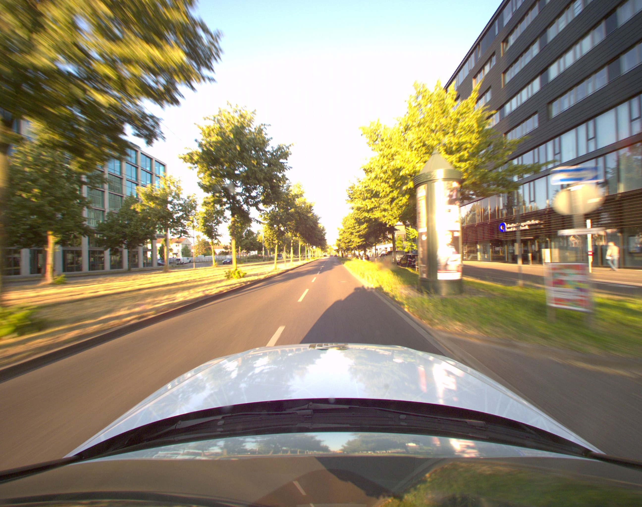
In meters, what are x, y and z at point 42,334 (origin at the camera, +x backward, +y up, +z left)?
(-4.08, -1.38, 4.81)

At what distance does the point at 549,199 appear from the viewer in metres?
21.4

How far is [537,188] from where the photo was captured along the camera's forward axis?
22.7 meters

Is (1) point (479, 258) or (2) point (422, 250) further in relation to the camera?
(1) point (479, 258)

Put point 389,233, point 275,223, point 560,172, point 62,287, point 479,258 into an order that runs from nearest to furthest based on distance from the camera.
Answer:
point 560,172 → point 62,287 → point 275,223 → point 389,233 → point 479,258

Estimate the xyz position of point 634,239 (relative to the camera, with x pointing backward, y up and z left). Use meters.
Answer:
(-15.45, 0.82, -19.91)

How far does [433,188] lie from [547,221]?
65.9 ft

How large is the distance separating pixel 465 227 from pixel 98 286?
38966mm

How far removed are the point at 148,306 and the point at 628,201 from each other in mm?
27011

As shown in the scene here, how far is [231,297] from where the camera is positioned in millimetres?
9081

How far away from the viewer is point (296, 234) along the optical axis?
35.8 m

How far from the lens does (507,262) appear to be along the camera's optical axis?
2643 cm

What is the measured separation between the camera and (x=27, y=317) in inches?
165

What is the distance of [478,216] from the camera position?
31614 mm

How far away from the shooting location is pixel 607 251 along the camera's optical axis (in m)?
15.1

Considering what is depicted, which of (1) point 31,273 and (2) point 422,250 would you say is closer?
(2) point 422,250

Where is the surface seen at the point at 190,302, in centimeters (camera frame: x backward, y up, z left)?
(-728, -152, 408)

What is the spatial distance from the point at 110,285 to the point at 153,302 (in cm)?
909

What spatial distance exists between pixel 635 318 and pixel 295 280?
43.1 ft

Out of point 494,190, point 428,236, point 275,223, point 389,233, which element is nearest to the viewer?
point 428,236

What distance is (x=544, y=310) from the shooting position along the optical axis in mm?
5500

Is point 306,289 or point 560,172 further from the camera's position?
point 306,289

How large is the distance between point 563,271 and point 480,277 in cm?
642
